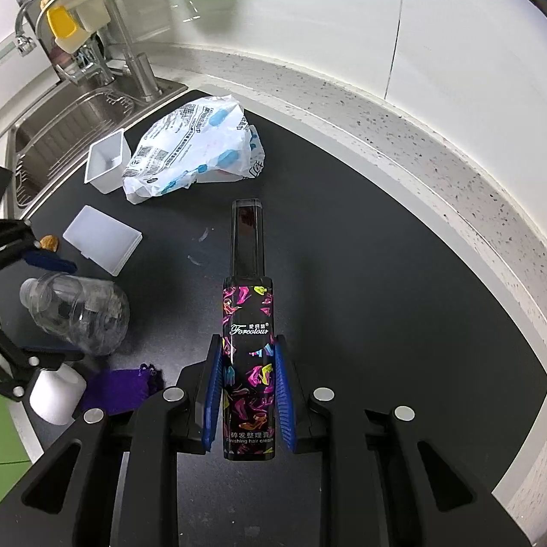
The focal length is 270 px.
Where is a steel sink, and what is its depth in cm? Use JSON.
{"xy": [74, 121], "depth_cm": 48.8}
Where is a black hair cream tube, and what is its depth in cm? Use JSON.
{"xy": [248, 315], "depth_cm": 11.2}
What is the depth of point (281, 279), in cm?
21.1
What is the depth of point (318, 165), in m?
0.250
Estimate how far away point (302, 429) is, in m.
0.067
